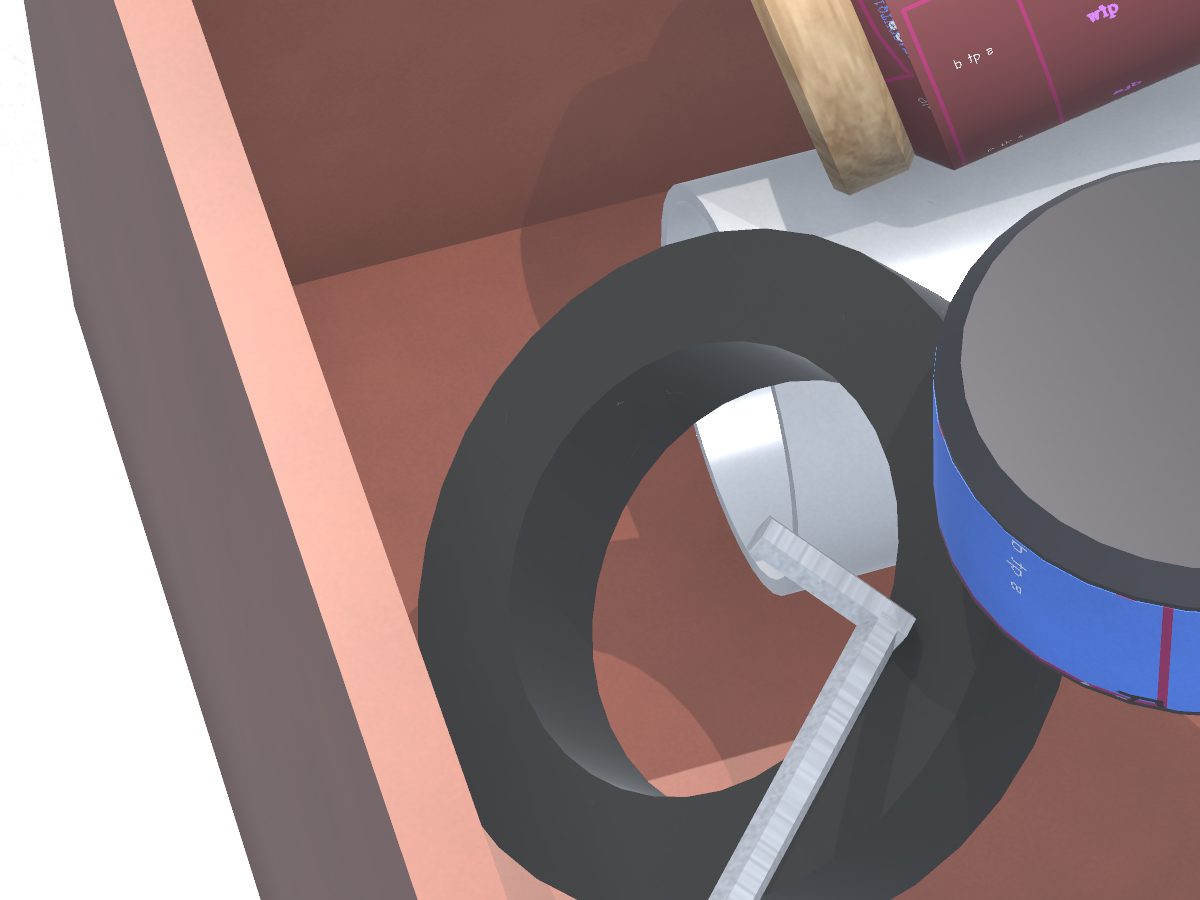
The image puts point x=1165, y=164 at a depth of 660 millimeters.
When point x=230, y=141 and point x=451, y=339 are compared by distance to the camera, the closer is point x=230, y=141.
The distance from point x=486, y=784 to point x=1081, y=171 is 151 millimeters.
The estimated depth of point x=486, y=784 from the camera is 715 millimeters.
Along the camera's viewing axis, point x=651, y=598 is 823 millimeters out.
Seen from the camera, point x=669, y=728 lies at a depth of 807 millimeters.
